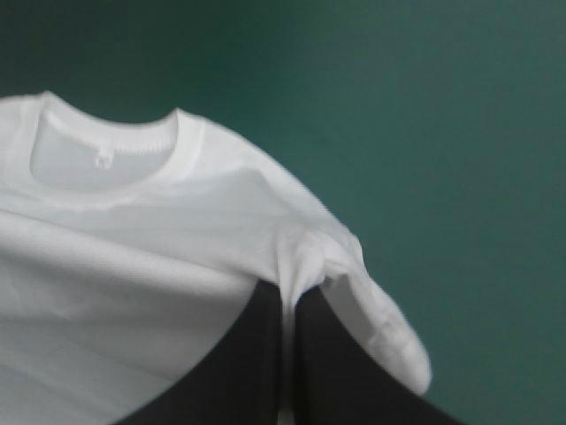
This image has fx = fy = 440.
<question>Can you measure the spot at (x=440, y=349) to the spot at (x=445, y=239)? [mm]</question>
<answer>88</answer>
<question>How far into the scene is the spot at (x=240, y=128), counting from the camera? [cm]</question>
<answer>41.7</answer>
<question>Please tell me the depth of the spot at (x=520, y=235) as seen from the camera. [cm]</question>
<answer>36.3</answer>
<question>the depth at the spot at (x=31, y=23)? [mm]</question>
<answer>458</answer>
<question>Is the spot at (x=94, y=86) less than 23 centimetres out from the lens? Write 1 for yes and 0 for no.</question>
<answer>0</answer>
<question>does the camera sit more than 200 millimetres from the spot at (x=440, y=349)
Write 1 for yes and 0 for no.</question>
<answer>1</answer>
